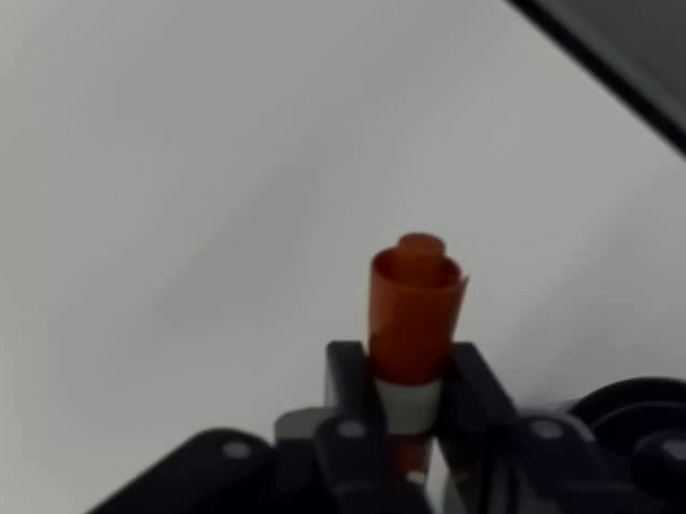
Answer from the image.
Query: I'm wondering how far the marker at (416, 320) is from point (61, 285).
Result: 218 millimetres.
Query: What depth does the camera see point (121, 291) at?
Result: 334 millimetres.
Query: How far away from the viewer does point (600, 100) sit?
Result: 410 millimetres.
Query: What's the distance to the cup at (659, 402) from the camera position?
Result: 275 millimetres.
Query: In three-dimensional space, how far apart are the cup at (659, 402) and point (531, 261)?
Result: 116 millimetres.
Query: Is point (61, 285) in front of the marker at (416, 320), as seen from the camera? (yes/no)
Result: No.
